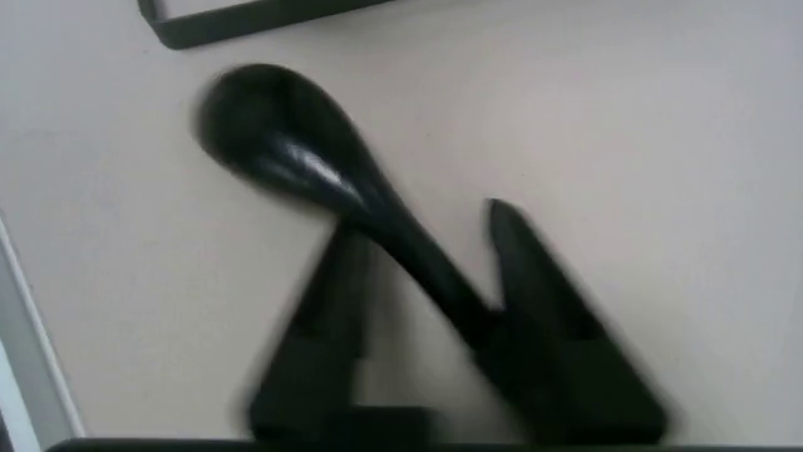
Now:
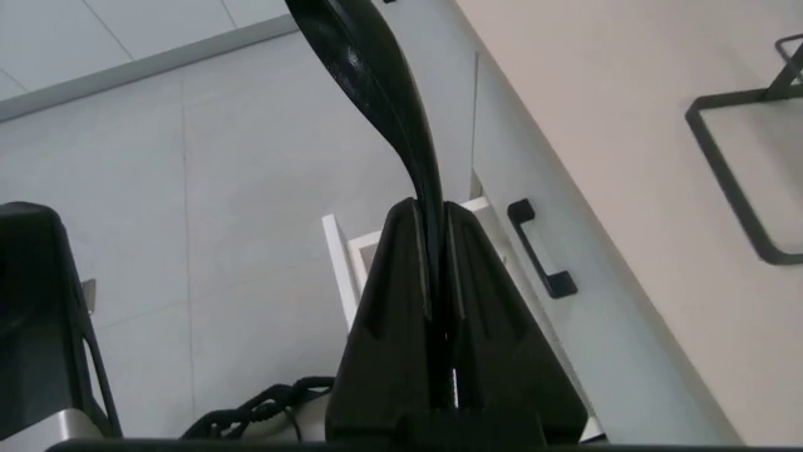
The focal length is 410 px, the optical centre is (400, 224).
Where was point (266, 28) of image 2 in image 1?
out of view
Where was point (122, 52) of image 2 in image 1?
out of view
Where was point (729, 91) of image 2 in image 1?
out of view
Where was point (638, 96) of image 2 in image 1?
out of view
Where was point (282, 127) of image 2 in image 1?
out of view
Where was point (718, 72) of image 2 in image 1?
out of view
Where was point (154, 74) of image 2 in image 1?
out of view
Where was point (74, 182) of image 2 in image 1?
out of view
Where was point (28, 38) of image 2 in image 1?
out of view
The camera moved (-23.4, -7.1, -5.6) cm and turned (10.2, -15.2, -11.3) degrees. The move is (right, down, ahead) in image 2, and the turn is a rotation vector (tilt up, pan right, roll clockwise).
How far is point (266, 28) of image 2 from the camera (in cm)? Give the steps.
Match in image 1: out of view, so can't triangulate
Depth ≈ 145.2 cm
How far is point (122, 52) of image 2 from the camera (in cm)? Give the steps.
Match in image 1: out of view, so can't triangulate
Depth ≈ 138.5 cm
